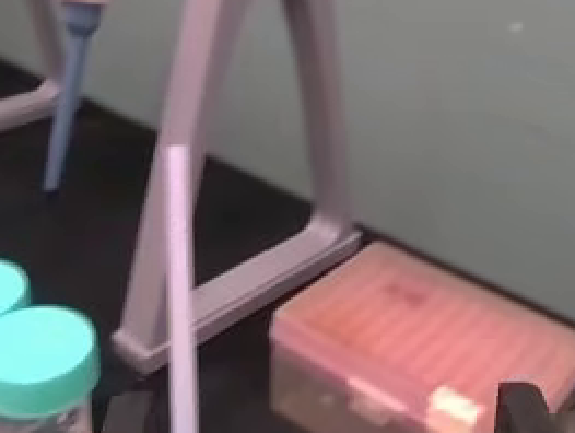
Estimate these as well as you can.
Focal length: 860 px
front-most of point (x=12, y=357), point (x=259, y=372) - point (x=12, y=357)
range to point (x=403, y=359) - 37 centimeters
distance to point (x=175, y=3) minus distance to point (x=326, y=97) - 52 centimeters
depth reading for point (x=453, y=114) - 81 centimeters
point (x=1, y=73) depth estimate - 74 centimeters
